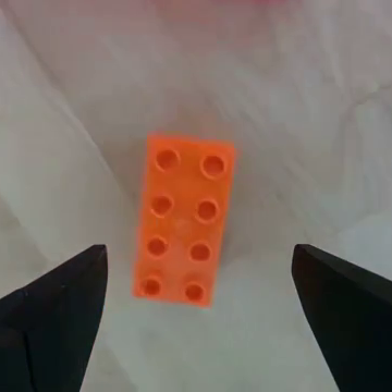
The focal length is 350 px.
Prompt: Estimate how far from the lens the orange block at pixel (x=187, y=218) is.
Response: Looks like 12.9 centimeters.

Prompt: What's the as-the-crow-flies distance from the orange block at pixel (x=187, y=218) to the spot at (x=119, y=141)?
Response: Close to 4.6 centimeters.

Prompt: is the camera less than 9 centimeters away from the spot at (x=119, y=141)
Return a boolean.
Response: False

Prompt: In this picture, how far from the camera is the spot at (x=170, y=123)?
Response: Close to 14.5 centimeters.

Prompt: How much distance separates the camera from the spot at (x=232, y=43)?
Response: Close to 13.8 centimeters.

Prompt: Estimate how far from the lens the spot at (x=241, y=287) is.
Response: Maybe 16.2 centimeters.

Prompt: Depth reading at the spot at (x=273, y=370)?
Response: The camera is 17.2 centimeters from the spot at (x=273, y=370).

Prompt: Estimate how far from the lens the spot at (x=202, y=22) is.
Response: About 13.6 centimeters.

